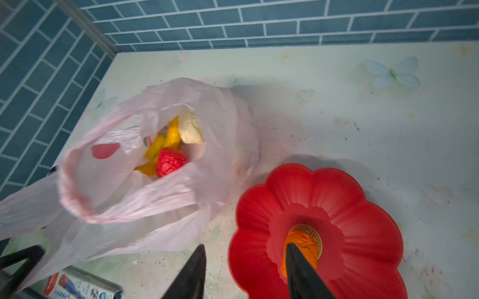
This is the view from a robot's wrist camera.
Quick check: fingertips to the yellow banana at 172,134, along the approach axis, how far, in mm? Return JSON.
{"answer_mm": 312}

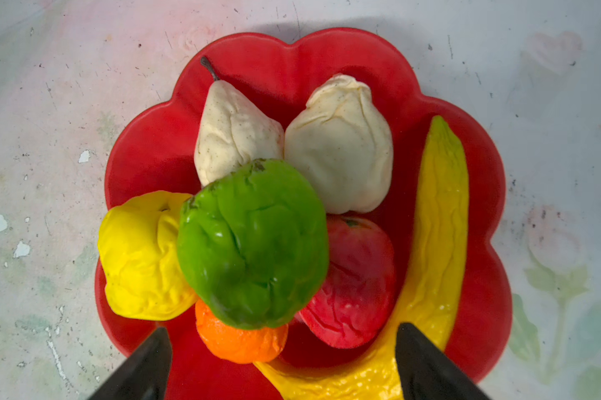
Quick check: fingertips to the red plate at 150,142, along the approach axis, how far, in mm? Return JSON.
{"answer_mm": 127}

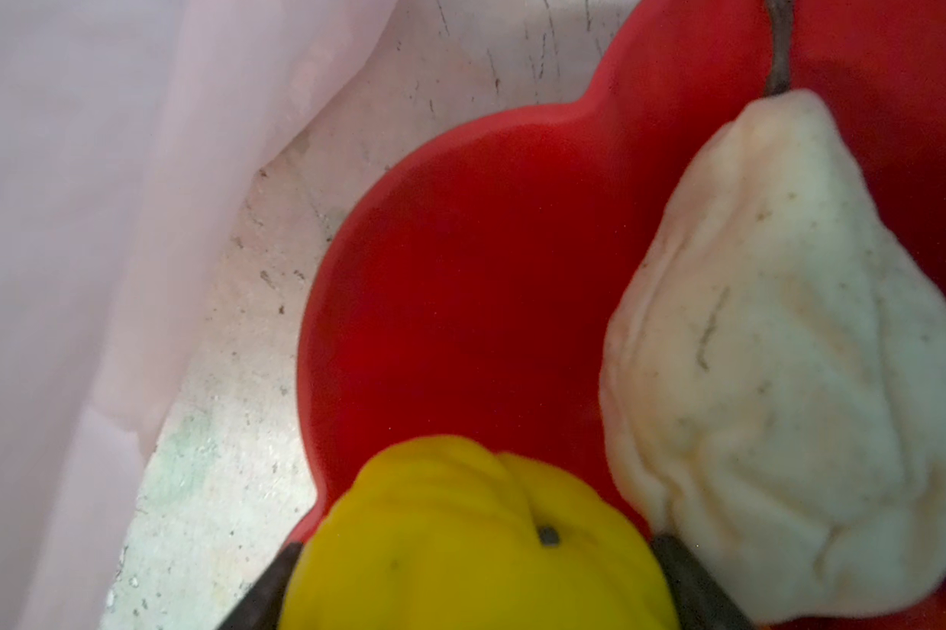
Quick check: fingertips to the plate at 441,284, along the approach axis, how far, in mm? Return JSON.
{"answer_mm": 36}

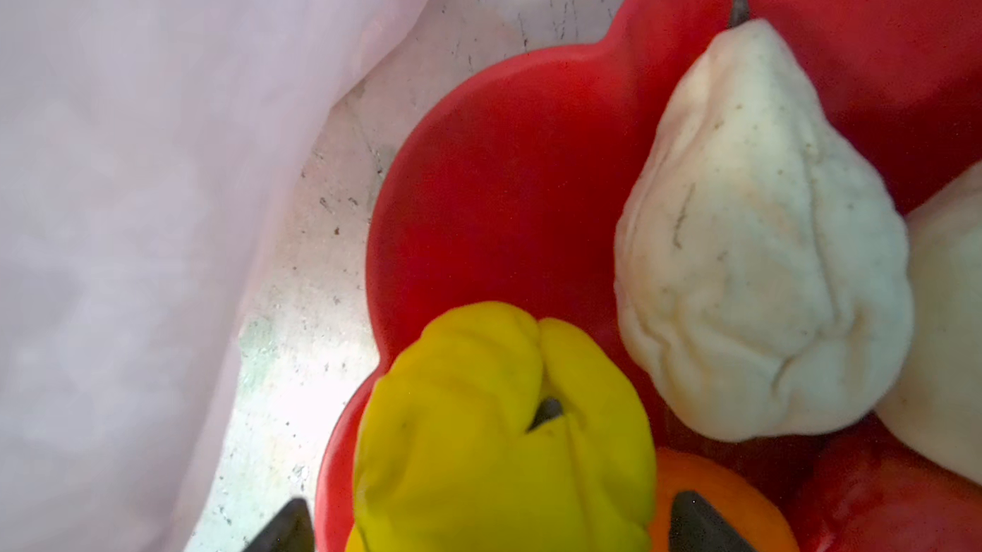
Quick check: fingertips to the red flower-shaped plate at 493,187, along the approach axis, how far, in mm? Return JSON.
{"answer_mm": 56}

